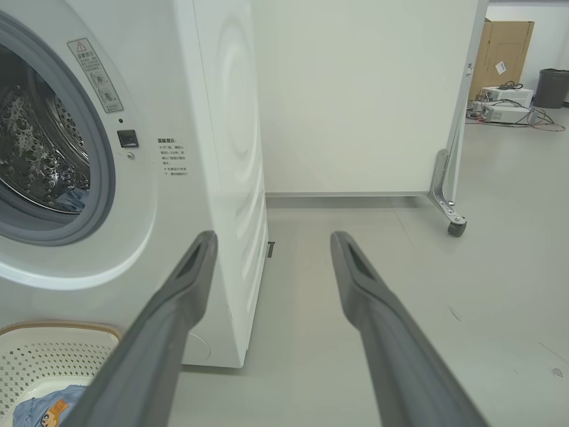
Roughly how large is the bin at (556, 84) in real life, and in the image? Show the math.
Real size ≈ 26.7 cm
Edges: (551, 108), (559, 70)
Size in pixels = √((559 − 551)² + (108 − 70)²) = 39 px
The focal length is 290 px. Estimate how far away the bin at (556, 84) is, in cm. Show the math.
Depth = focal length × real size ÷ size in pixels = 290 × 26.7 ÷ 39 = 198.5 cm
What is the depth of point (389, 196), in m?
1.153
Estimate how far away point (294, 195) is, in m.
1.074
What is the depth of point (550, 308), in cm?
64.0
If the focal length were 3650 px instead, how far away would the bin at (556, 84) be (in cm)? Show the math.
Depth = focal length × real size ÷ size in pixels = 3650 × 26.7 ÷ 39 = 2498.8 cm
